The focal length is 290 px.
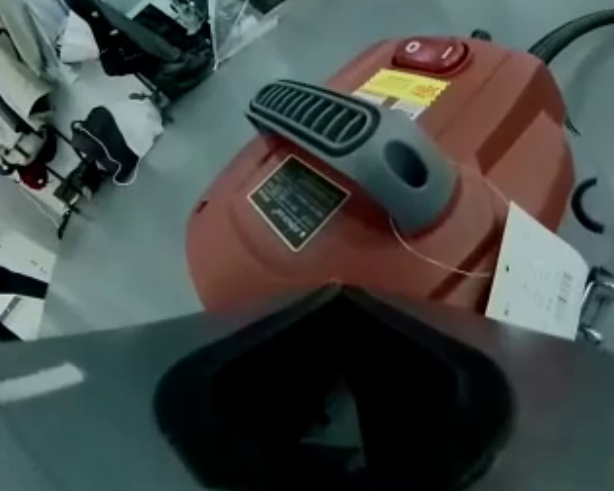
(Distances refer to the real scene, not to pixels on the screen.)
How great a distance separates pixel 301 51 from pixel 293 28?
0.41 metres

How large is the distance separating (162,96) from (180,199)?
1.18 metres

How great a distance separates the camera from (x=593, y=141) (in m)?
0.42

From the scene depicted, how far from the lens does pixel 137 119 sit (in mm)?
1656

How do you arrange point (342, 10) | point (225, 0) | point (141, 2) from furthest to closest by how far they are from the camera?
1. point (141, 2)
2. point (225, 0)
3. point (342, 10)

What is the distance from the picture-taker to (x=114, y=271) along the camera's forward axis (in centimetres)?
135.5

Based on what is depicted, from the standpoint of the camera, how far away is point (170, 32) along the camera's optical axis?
2089mm

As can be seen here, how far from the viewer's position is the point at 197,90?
1.81 meters

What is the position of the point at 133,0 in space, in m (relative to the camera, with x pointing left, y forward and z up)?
(1.455, 1.612, 1.725)

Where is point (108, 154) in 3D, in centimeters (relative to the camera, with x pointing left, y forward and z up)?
(123.5, 161.5, 46.6)

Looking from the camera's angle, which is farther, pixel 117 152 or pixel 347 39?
pixel 117 152

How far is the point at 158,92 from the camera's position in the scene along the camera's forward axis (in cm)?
185.4

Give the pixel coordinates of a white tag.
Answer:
(538, 273)

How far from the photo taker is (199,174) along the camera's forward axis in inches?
50.54

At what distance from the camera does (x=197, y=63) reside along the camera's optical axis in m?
1.78

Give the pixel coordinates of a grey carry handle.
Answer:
(347,137)

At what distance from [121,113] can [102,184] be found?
624 mm

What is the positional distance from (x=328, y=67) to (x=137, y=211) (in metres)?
1.20
